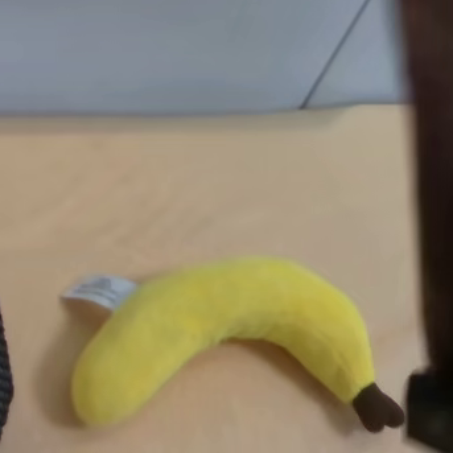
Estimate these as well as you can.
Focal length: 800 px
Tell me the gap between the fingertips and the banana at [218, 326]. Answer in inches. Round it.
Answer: About 12 inches straight-line.
